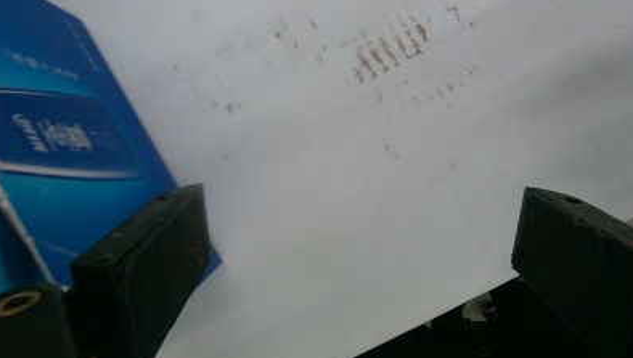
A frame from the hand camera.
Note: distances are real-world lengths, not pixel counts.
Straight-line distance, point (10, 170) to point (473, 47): 34 cm.
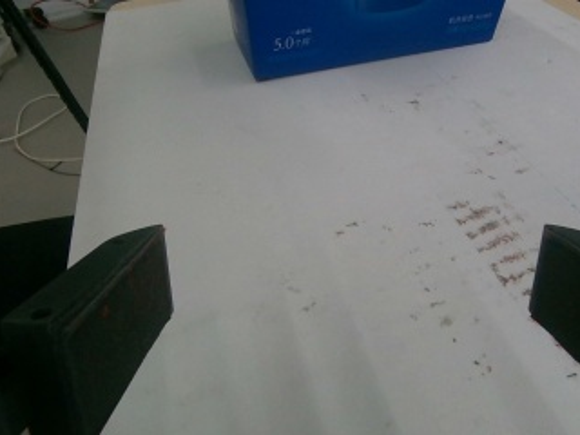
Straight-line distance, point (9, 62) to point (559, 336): 320 cm.
